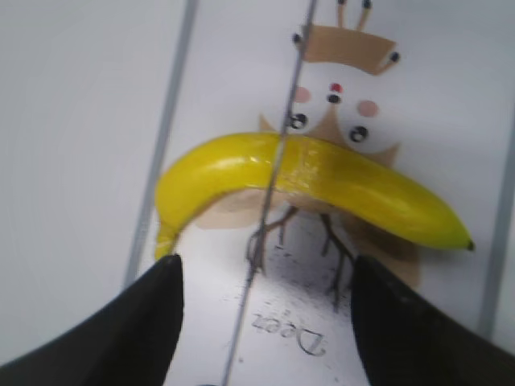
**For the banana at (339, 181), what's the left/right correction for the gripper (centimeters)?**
right by 4.1 centimeters

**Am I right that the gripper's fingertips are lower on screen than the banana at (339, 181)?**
yes

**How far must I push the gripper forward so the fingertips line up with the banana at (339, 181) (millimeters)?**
106 millimeters

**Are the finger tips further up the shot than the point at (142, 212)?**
no

